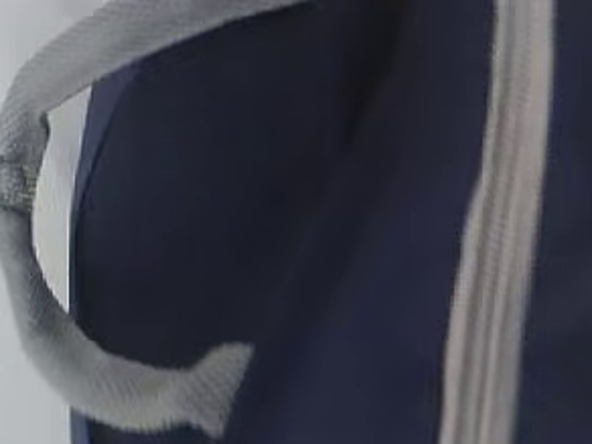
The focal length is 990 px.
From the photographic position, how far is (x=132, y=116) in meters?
0.279

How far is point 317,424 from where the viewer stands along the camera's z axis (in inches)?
8.18

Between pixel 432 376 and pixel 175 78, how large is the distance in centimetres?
11.2

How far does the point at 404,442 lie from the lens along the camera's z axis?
0.667ft

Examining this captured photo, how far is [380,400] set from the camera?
0.674 ft

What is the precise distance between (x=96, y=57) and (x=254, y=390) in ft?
0.391

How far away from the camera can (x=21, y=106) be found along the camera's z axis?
1.049ft

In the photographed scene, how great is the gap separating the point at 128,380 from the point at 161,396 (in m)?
0.014

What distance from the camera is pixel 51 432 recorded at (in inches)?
15.41

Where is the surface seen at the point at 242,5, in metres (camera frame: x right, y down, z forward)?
(-0.014, -0.054, 0.254)

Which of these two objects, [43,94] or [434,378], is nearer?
[434,378]

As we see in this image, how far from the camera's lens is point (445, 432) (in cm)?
20.2

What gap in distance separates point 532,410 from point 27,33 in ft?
0.942

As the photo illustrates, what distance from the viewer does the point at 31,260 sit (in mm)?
313

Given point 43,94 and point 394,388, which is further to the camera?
point 43,94

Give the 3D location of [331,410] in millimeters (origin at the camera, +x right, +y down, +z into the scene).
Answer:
(7, 39, 208)
